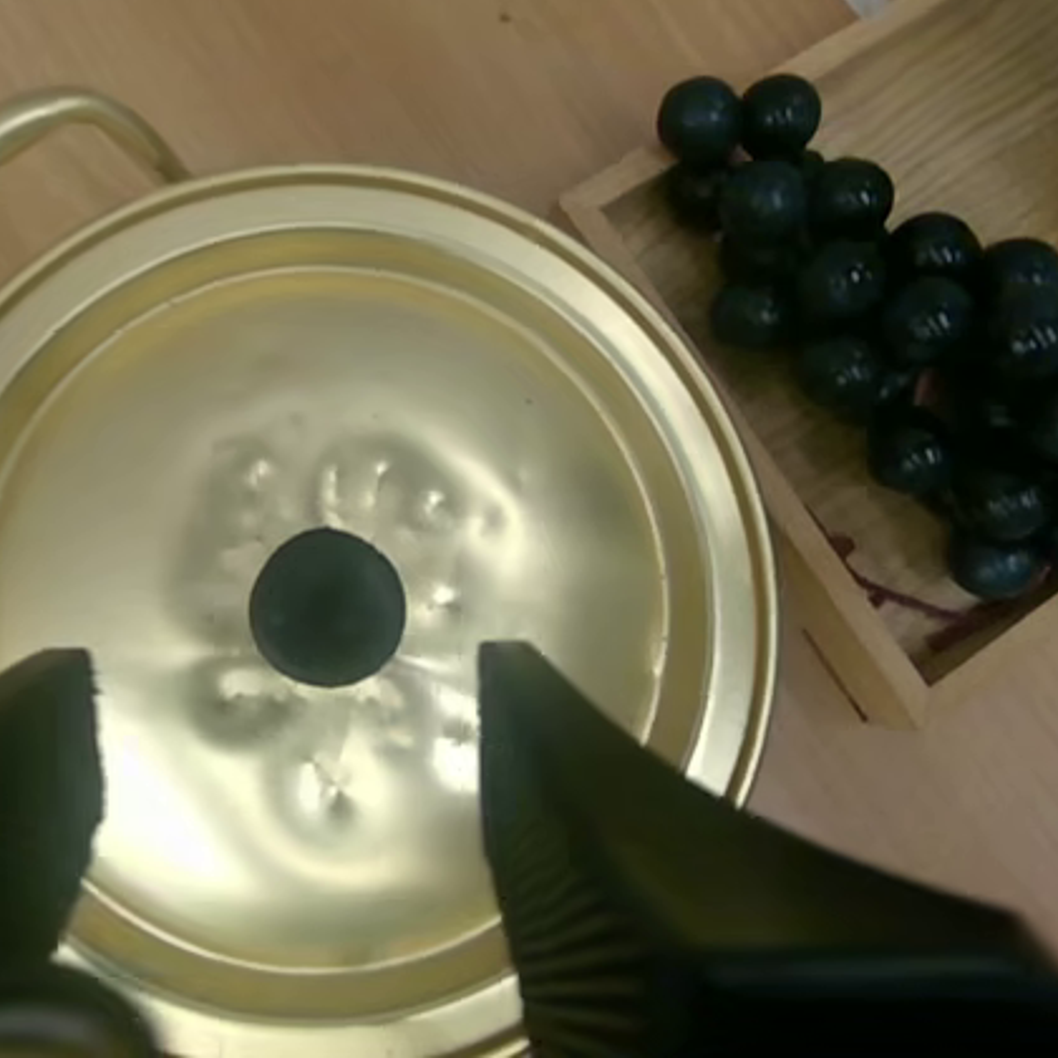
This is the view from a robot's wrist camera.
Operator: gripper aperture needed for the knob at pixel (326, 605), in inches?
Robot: about 1.0 inches
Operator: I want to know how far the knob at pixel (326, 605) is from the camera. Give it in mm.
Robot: about 157 millimeters
